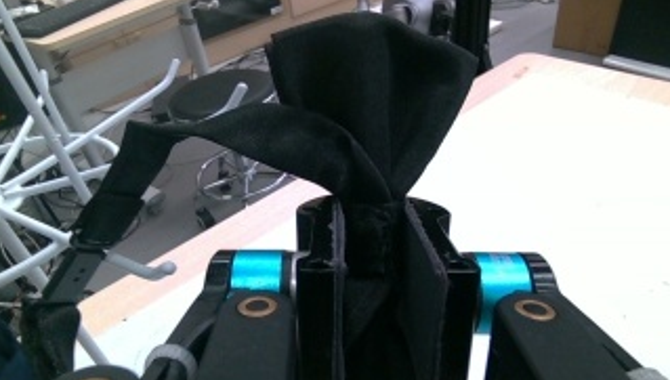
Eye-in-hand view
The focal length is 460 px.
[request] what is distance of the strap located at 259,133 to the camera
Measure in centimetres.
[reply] 9.5 cm
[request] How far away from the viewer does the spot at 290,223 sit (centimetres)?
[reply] 46.0 cm
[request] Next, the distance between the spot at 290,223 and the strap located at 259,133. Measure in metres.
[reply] 0.369 m
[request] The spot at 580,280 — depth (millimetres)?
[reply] 359 mm
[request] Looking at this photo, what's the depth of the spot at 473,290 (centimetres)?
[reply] 7.8 cm
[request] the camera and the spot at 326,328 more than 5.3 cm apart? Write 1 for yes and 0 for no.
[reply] 1
